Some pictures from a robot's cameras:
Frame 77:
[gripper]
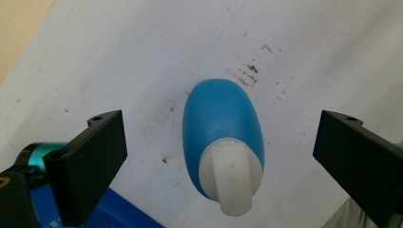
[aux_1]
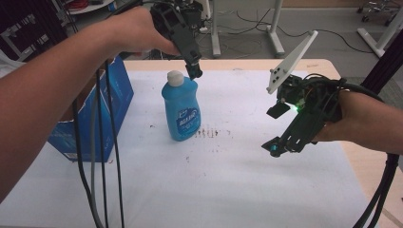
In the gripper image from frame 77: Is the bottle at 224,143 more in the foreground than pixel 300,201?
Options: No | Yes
Yes

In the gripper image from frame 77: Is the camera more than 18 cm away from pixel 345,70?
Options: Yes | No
Yes

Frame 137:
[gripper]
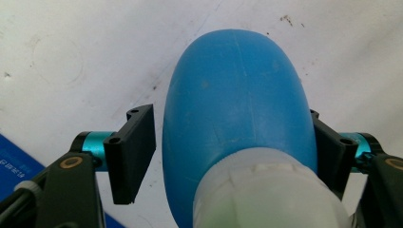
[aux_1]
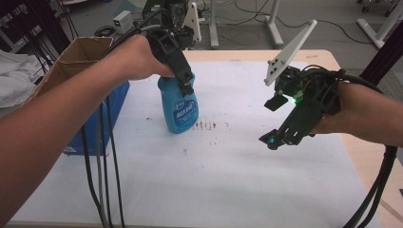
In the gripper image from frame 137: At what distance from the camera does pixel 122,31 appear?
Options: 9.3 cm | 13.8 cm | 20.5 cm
20.5 cm

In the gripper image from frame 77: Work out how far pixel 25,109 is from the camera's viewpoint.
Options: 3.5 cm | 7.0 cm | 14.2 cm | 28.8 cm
28.8 cm

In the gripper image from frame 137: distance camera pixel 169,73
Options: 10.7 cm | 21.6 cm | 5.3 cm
21.6 cm

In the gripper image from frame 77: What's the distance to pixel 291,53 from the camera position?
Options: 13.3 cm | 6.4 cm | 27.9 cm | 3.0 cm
27.9 cm

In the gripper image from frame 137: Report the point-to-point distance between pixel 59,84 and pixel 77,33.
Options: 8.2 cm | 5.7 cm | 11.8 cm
5.7 cm

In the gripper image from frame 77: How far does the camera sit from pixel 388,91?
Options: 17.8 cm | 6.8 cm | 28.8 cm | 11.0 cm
28.8 cm

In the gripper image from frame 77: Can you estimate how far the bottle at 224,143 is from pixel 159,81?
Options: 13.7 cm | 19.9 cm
19.9 cm

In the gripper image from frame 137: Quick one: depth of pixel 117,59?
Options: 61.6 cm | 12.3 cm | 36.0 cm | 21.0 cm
21.0 cm

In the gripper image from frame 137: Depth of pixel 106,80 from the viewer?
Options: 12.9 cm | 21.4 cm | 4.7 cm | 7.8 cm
21.4 cm

